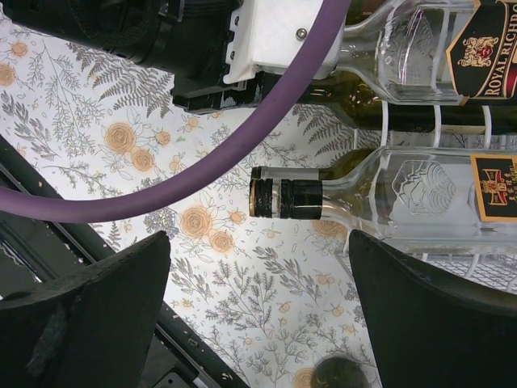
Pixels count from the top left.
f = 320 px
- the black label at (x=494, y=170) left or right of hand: Right.
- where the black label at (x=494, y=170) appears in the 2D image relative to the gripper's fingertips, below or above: Above.
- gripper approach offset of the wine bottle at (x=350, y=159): 6 in.
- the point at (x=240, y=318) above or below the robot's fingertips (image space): Below.
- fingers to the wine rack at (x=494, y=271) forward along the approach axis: 4 in.
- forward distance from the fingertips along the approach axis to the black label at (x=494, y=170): 2 in.
